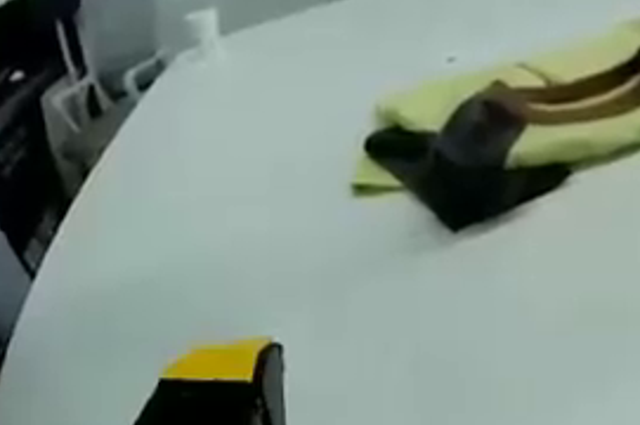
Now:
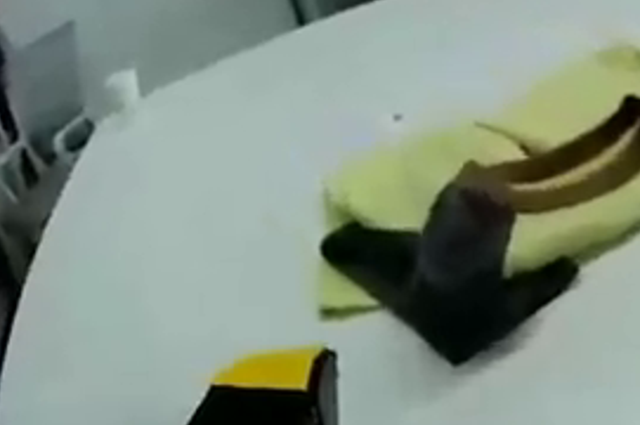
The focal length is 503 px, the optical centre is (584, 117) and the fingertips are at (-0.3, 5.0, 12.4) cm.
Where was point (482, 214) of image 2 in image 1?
[497, 119]
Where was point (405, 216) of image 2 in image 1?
[435, 120]
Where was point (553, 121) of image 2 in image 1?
[578, 64]
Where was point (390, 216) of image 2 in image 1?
[425, 120]
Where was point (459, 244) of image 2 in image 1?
[473, 135]
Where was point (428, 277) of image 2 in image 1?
[442, 150]
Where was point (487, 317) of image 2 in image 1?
[486, 193]
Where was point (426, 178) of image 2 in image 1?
[459, 94]
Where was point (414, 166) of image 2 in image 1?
[454, 90]
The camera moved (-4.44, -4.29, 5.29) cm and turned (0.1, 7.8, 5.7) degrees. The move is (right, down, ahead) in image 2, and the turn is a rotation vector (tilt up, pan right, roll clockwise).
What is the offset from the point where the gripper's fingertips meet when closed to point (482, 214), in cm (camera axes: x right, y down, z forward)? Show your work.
Match in image 1: (497, 119)
Lens distortion: small
Without the rotation = (497, 119) rotated by (-0.1, -7.8, -5.7) degrees = (425, 132)
Shift in y = 132 − 214 = -82 px
Pixels from centre = 132 − 117 = 15 px
Depth = (focal length × move down − pixels from centre × move ahead) / shift = (503 × (-4.29) − 15 × 5.29) / (-82) = (-2157.87 − 79.35) / (-82) = -2237.22 / (-82) = 27.3 cm
Right of the camera ≈ -5.7 cm
Down from the camera ≈ 5.4 cm
Offset = (right, down, depth) − fingertips = (-5.7, 5.4, 27.3) − (-0.3, 5.0, 12.4) = (-5.4, 0.4, 14.9) cm
Between the fingers? no
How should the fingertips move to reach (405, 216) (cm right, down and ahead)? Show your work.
Match in image 1: (435, 120)
Lens distortion: small
Without the rotation = (435, 120) rotated by (-0.1, -7.8, -5.7) degrees = (358, 140)
Shift in y = 140 − 216 = -76 px
Pixels from centre = 140 − 117 = 23 px
Depth = (focal length × move down − pixels from centre × move ahead) / shift = (503 × (-4.29) − 23 × 5.29) / (-76) = (-2157.87 − 121.67) / (-76) = -2279.54 / (-76) = 30.0 cm
Right of the camera ≈ -11.4 cm
Down from the camera ≈ 6.3 cm
Offset = (right, down, depth) − fingertips = (-11.4, 6.3, 30.0) − (-0.3, 5.0, 12.4) = (-11.1, 1.3, 17.6) cm
Between the fingers? no
